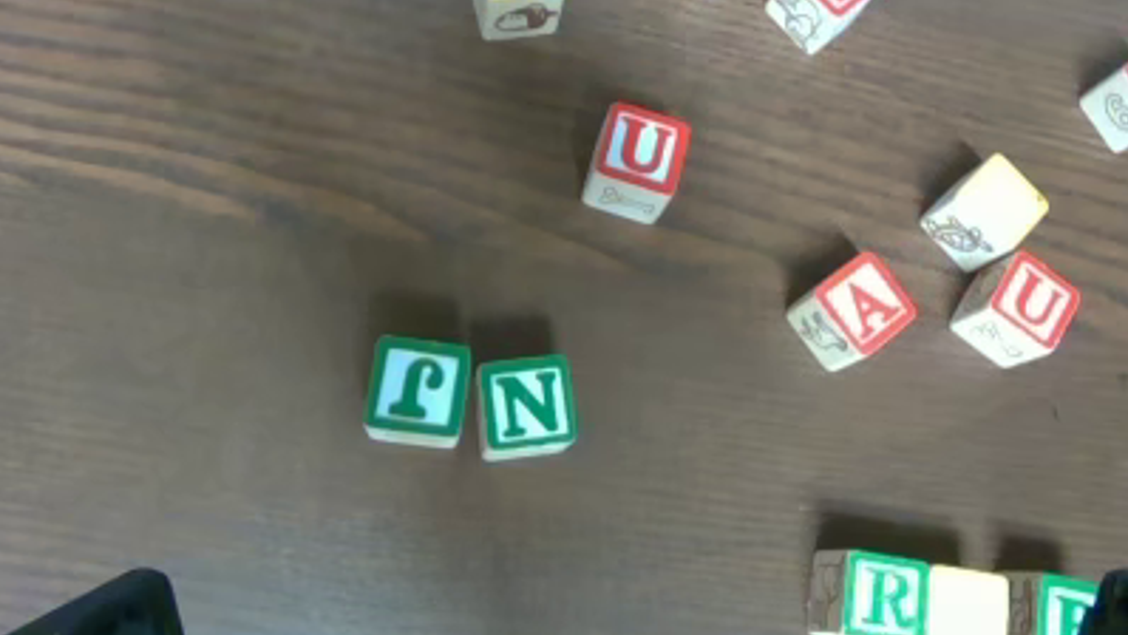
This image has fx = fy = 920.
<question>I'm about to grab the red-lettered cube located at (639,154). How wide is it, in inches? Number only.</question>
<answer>1.2</answer>
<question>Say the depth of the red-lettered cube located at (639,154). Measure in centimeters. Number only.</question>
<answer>33.1</answer>
